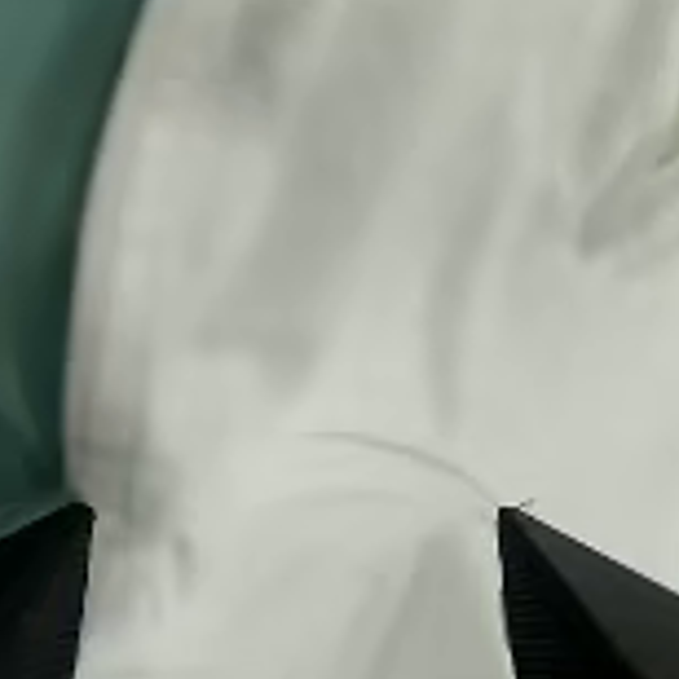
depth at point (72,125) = 0.130 m.
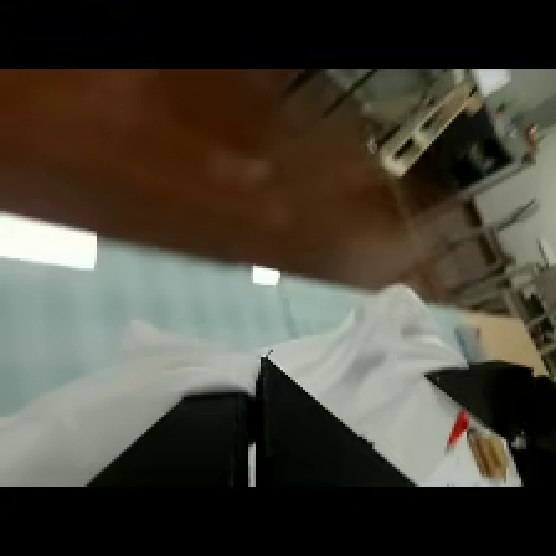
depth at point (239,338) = 0.856 m.
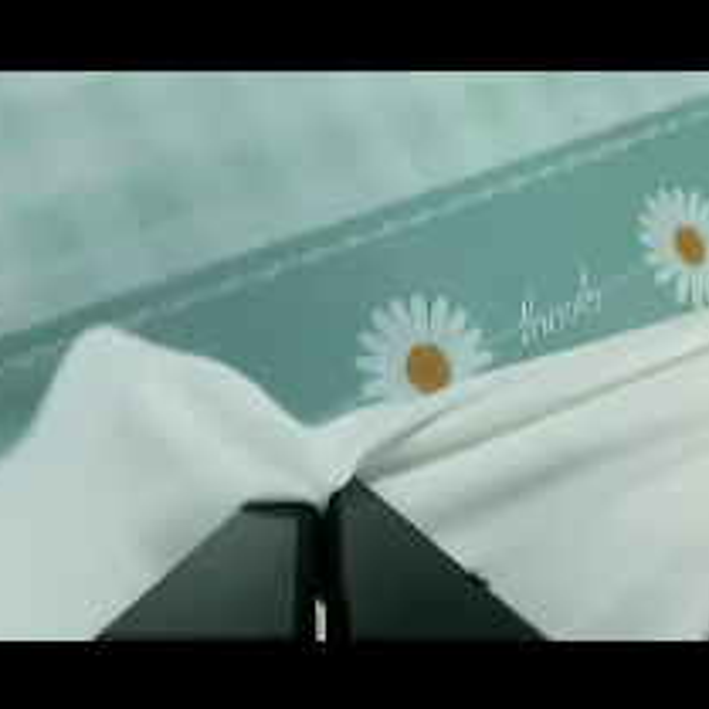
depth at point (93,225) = 0.526 m.
